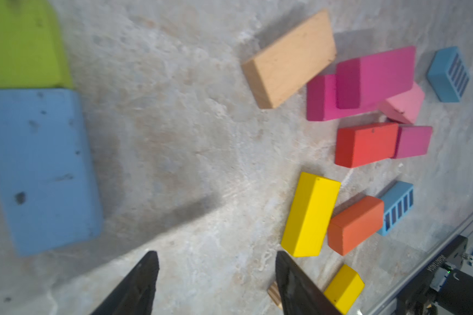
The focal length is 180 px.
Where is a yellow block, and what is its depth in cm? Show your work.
Position in the image: (317, 190)
Opposite edges: (298, 256), (321, 176)
Span in pixels = √((321 − 298)² + (256 − 176)²) = 83 px
Real span ≈ 6.1 cm
Distance from the camera = focal length × real span ÷ span in pixels = 180 × 6.1 ÷ 83 = 13.2 cm
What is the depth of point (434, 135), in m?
0.226
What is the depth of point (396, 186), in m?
0.205
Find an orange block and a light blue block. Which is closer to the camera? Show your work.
Orange block: pixel (357, 223), depth ≈ 16.6 cm
Light blue block: pixel (27, 123), depth ≈ 6.7 cm
Depths: 6.7 < 16.6
Closer: light blue block
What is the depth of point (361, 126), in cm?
15.5
